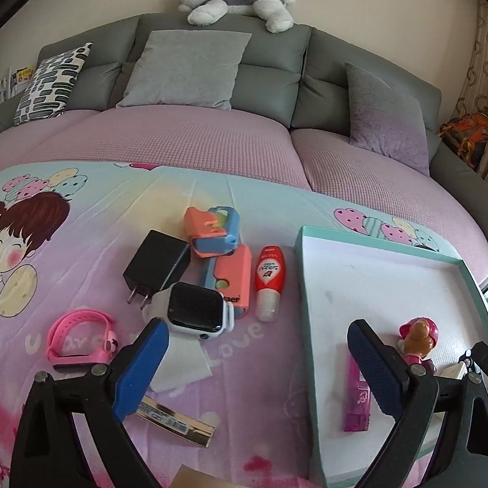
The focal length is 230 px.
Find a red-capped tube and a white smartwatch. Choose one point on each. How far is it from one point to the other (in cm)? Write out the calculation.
Red-capped tube: pixel (271, 261), depth ~ 20.9 cm
White smartwatch: pixel (195, 310), depth ~ 13.9 cm
Gap across the image ~ 6.0 cm
Depth gap = 20.9 - 13.9 = 7.0 cm
Total distance = sqrt(gap across the image**2 + depth gap**2) = sqrt(6.0**2 + 7.0**2) = 9.2 cm
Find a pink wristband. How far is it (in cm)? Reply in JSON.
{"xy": [101, 356], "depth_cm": 12.6}
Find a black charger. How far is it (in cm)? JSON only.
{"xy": [162, 257], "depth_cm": 17.8}
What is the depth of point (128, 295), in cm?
17.5
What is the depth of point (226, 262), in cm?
20.1
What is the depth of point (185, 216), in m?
0.231
